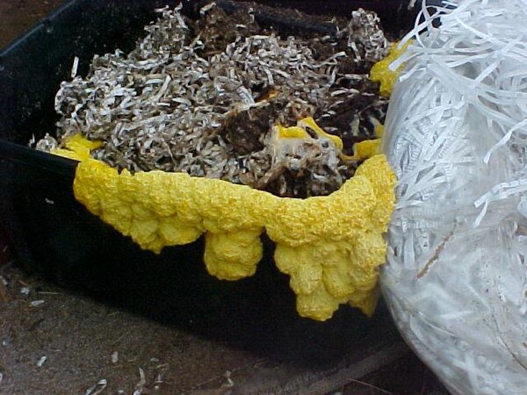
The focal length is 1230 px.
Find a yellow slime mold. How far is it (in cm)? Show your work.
Pixel: (239, 220)
Opposite edges: (75, 189), (384, 252)
Span in pixels = sqrt((384 - 75)^2 + (252 - 189)^2) = 315 px
Physical span ≈ 28.0 cm
Depth = focal length * physical span / span in pixels = 1230 * 28.0 / 315 = 109.3 cm
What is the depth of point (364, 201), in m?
1.066
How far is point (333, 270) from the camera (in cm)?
109.4
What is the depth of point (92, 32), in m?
1.424
